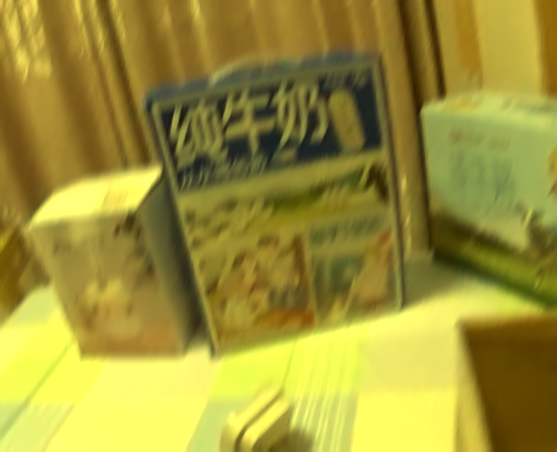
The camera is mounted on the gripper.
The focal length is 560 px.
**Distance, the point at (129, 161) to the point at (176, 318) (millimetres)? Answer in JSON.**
{"estimate_mm": 1089}

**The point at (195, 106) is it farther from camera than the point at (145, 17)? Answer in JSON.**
{"estimate": false}

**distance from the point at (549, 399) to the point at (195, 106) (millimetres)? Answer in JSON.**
{"estimate_mm": 385}

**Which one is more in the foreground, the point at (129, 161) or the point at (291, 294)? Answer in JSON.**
{"estimate": "point at (291, 294)"}

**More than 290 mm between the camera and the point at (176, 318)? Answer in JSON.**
{"estimate": true}

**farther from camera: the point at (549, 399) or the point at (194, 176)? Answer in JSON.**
{"estimate": "point at (194, 176)"}

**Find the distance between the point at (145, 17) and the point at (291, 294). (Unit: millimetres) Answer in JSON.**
{"estimate_mm": 1182}

